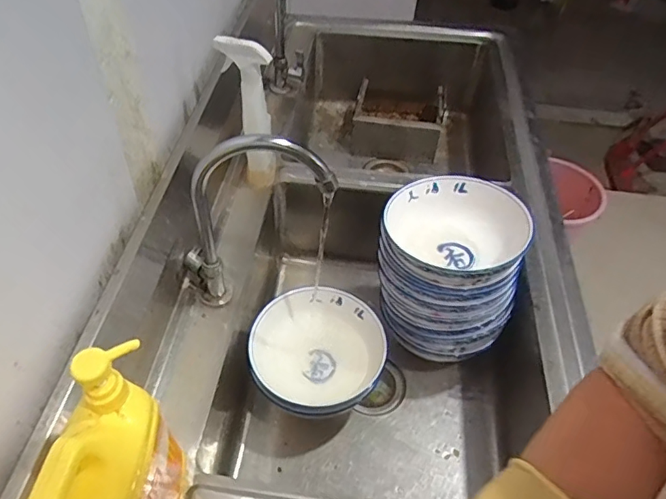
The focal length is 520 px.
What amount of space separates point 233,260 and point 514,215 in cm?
41.7

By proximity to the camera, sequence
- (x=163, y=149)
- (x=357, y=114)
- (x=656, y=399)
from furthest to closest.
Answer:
(x=357, y=114) → (x=163, y=149) → (x=656, y=399)

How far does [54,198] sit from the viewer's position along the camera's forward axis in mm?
556

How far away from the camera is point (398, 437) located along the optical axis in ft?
2.712

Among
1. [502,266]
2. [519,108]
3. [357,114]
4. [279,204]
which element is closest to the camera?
[502,266]

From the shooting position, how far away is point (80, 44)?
0.524 m

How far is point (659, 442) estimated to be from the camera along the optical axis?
32.8 centimetres

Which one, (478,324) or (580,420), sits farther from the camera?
(478,324)

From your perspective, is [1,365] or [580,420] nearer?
[580,420]

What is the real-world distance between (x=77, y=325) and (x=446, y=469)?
56.4 cm

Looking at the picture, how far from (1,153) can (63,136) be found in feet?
0.210

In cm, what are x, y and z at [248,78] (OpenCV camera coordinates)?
(-12.6, -25.2, 76.9)

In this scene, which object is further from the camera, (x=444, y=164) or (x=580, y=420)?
(x=444, y=164)

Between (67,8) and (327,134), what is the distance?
83.1 centimetres

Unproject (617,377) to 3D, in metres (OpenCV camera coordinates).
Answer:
(0.179, 0.080, 0.342)

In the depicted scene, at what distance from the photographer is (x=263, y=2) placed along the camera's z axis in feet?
3.835

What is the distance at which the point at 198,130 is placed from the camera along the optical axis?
0.824 meters

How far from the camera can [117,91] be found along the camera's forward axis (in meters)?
0.611

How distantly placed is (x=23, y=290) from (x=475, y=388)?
684 mm

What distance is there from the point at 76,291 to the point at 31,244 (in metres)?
0.072

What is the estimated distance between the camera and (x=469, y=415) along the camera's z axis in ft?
2.791

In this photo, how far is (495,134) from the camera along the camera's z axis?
3.747 feet

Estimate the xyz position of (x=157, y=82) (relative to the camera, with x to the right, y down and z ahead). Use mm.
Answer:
(-267, -254, 785)
